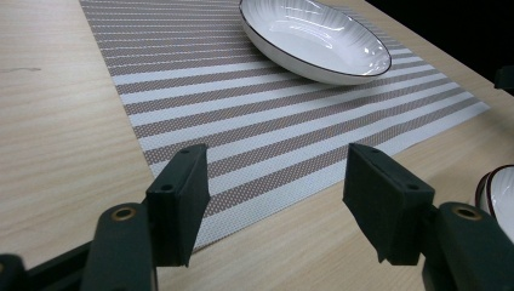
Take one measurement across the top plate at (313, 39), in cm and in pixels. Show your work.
Real size: about 16.9 cm
Edges: (243, 17), (389, 65)
Apparent size = sqrt((389 - 243)^2 + (65 - 17)^2) = 154 px
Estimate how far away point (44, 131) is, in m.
0.155
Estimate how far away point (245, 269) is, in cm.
13.4
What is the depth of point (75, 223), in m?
0.127
